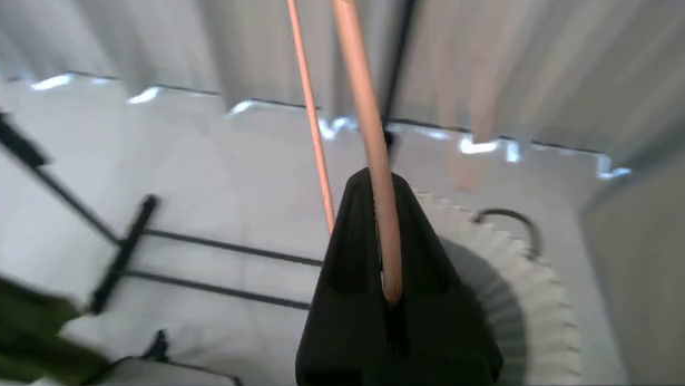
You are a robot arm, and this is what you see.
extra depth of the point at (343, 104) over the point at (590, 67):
11.8 in
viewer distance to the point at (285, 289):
44.3 in
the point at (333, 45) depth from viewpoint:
45.3 in
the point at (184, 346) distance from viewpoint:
40.1 in
